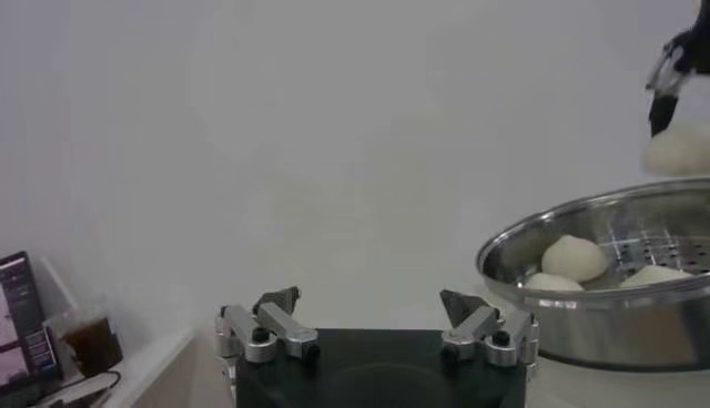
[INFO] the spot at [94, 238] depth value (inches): 27.1
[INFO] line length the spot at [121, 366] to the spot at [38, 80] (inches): 21.1
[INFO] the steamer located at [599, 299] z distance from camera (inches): 11.6
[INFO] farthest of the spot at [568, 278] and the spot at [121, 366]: spot at [121, 366]
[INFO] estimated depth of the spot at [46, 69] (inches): 25.8
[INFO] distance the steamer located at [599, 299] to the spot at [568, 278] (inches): 6.8
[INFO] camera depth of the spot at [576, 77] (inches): 24.9
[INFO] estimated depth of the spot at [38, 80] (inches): 25.8
